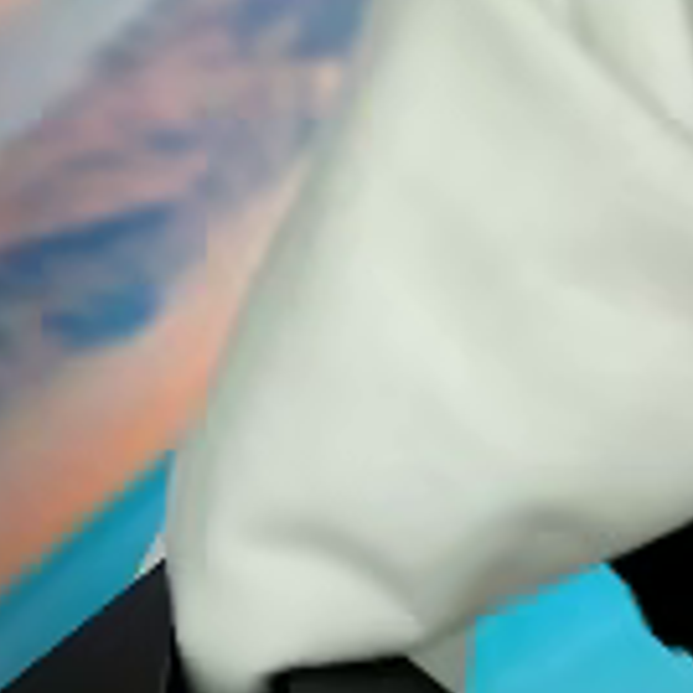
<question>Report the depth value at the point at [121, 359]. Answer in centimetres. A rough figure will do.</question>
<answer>51 centimetres.</answer>
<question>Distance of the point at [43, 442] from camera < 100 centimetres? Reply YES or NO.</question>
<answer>YES.</answer>
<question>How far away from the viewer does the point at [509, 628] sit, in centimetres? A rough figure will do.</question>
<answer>46 centimetres.</answer>
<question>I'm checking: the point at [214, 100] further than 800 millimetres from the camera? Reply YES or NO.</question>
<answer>NO.</answer>
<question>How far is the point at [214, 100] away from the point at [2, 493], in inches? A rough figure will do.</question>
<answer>8 inches.</answer>
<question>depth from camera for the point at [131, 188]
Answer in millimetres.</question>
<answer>511 millimetres.</answer>
